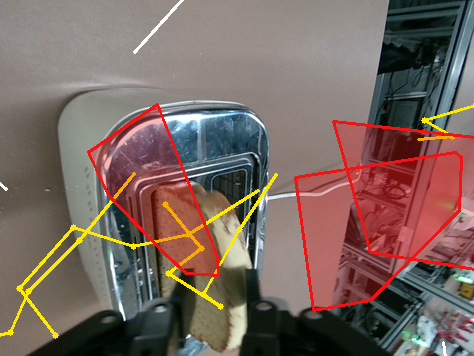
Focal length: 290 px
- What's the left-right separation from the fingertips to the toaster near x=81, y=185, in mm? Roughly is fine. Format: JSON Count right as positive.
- {"right_mm": -103}
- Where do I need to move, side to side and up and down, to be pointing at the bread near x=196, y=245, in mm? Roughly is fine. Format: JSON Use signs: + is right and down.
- {"right_mm": -15, "down_mm": -17}
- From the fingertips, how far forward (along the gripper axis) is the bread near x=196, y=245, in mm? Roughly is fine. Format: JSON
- {"estimate_mm": 17}
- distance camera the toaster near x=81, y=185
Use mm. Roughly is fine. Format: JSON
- {"estimate_mm": 207}
